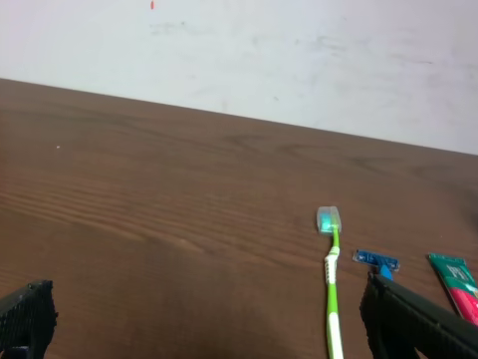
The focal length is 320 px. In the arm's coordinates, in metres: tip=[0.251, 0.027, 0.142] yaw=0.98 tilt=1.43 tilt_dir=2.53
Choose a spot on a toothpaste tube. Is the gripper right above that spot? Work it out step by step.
Toothpaste tube: at (473, 308)
Spot straight below the gripper: below the image
Gap right in the image ≈ 0.249 m
Gap up in the image ≈ 0.104 m
Image right, in the arm's axes = (cos(yaw), sin(yaw)) = (cos(0.98), sin(0.98)) = (0.557, 0.830)
Image up, in the arm's axes = (-sin(yaw), cos(yaw)) = (-0.830, 0.557)
Move = gap right × image right + gap up × image up = 0.249 × (0.557, 0.830) + 0.104 × (-0.830, 0.557) = (0.052, 0.265) m
Goal = tip + move = (0.251, 0.027) + (0.052, 0.265) = (0.303, 0.292) m
Length of the move = √(0.052² + 0.265²) = 0.270 m
Lined up (within 0.02 m)? 0.270 ≥ 0.02, so no
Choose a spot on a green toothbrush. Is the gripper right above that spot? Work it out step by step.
Green toothbrush: at (330, 223)
Spot straight below the gripper: below the image
Gap right in the image ≈ 0.161 m
Gap up in the image ≈ 0.208 m
Image right, in the arm's axes = (cos(yaw), sin(yaw)) = (cos(0.98), sin(0.98)) = (0.557, 0.830)
Image up, in the arm's axes = (-sin(yaw), cos(yaw)) = (-0.830, 0.557)
Move = gap right × image right + gap up × image up = 0.161 × (0.557, 0.830) + 0.208 × (-0.830, 0.557) = (-0.083, 0.249) m
Goal = tip + move = (0.251, 0.027) + (-0.083, 0.249) = (0.168, 0.276) m
Length of the move = √((-0.083)² + 0.249²) = 0.262 m
Lined up (within 0.02 m)? 0.262 ≥ 0.02, so no
